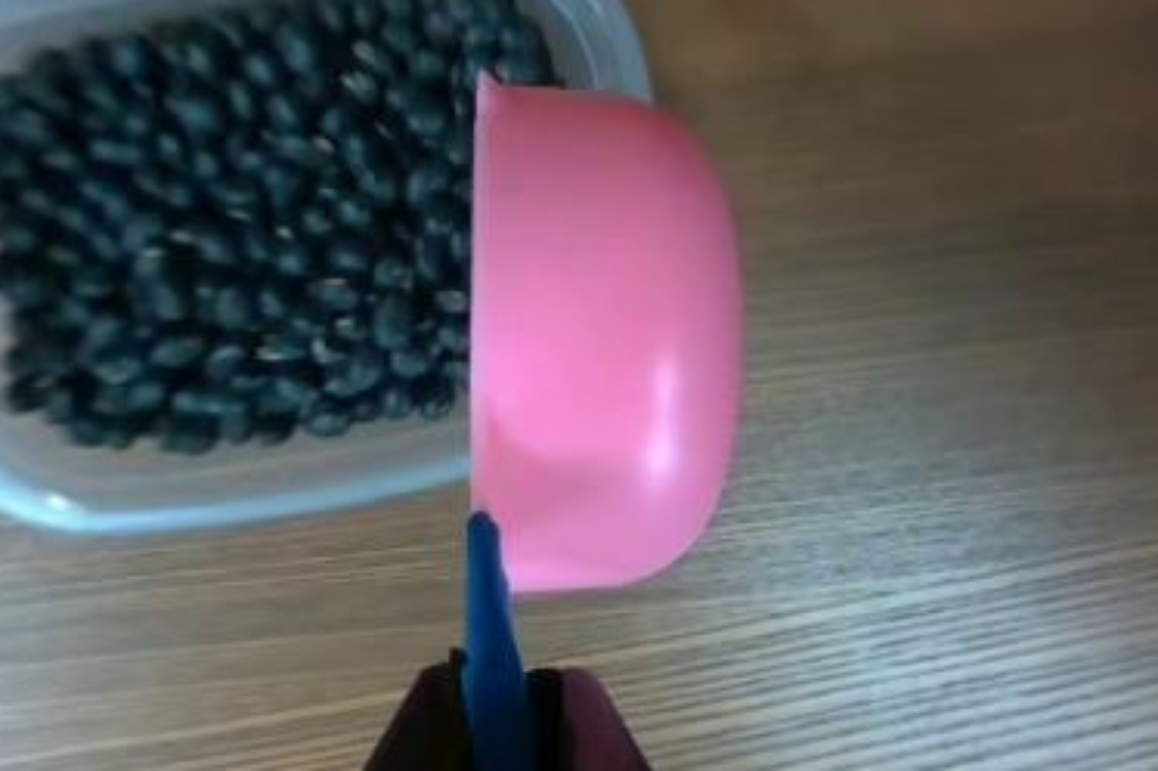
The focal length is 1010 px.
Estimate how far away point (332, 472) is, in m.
0.219
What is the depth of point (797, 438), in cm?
31.0
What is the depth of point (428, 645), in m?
0.313
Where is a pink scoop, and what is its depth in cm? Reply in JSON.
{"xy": [608, 292], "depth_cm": 10.8}
